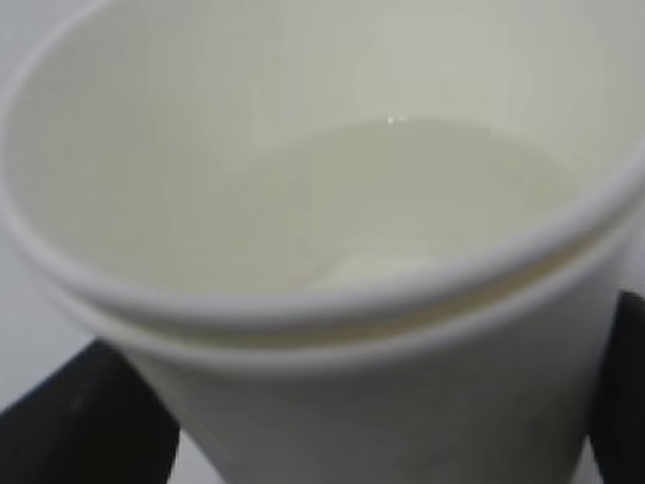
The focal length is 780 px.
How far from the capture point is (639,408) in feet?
0.327

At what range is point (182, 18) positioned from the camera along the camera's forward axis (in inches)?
4.26

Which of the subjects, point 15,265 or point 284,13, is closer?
point 284,13

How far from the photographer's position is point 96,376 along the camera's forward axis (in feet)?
0.320

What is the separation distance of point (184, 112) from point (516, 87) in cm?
4.9

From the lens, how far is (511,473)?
3.71 inches

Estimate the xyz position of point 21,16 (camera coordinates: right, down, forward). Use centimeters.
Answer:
(-11.8, -8.9, 31.6)

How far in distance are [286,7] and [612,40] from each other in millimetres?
47

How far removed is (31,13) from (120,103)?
0.243 metres

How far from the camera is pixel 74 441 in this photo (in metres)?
0.086

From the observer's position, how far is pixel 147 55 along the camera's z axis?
10.6 centimetres

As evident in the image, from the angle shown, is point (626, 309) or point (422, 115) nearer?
point (626, 309)

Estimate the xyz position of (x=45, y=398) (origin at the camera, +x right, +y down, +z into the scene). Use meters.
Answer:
(-0.031, 0.017, 0.093)

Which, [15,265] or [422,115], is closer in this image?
[422,115]

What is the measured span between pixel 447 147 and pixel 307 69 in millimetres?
28

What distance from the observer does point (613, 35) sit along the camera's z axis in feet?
0.308

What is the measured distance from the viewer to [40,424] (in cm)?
8.7

